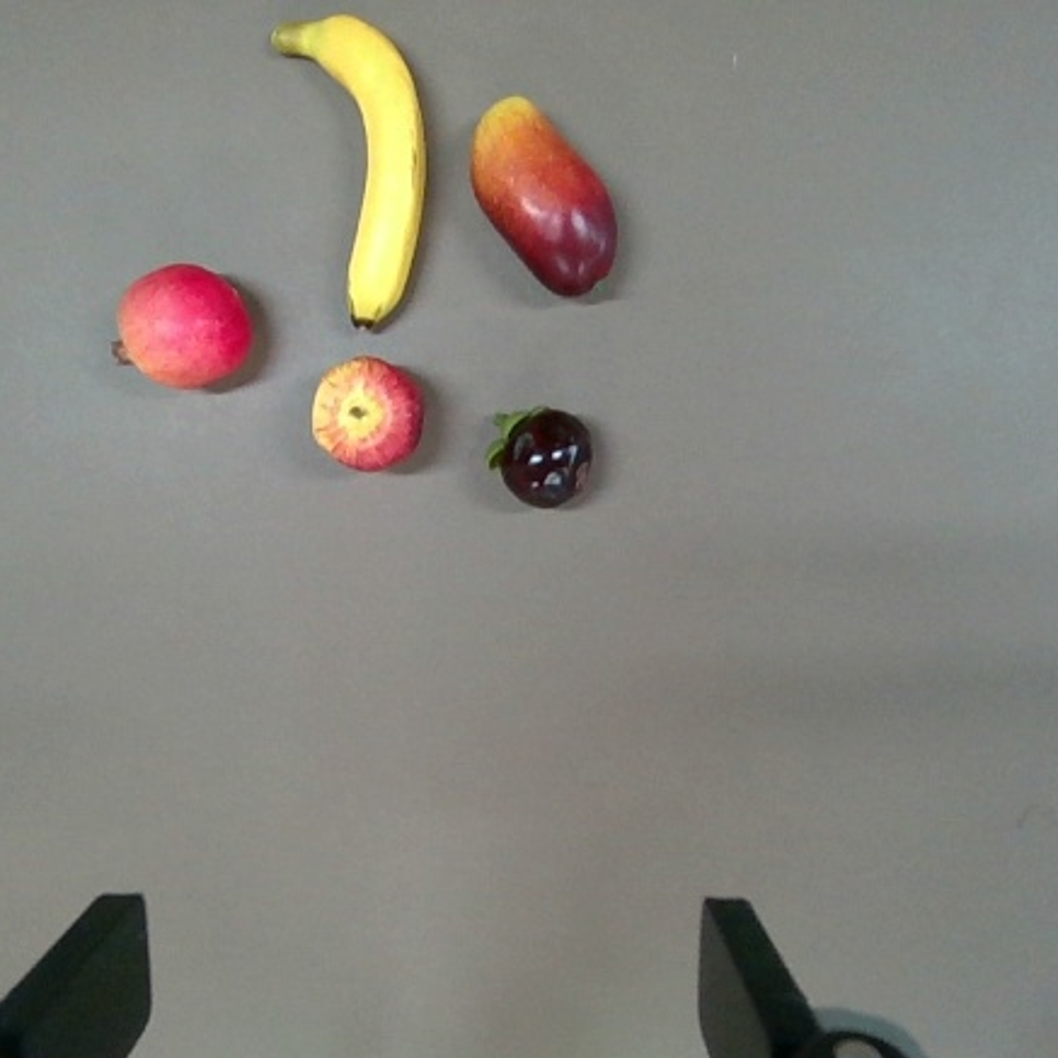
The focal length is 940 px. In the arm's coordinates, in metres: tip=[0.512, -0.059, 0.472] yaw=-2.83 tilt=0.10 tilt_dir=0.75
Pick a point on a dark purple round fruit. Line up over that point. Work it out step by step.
Dark purple round fruit: pixel (541, 453)
Where the gripper would land: (531, 590)
Offset right in the picture ≈ 0.010 m
Offset up in the picture ≈ 0.091 m
Picture right, in the arm's axes = (cos(yaw), sin(yaw)) = (cos(-2.83), sin(-2.83)) = (-0.952, -0.307)
Picture up, in the arm's axes = (-sin(yaw), cos(yaw)) = (0.307, -0.952)
Move = offset right × picture right + offset up × picture up = 0.010 × (-0.952, -0.307) + 0.091 × (0.307, -0.952) = (0.018, -0.090) m
Goal = tip + move = (0.512, -0.059) + (0.018, -0.090) = (0.530, -0.149) m
Distance to move = √(0.018² + (-0.090)²) = 0.092 m
Lined up to begin with (within 0.02 m)? 0.092 ≥ 0.02, so no
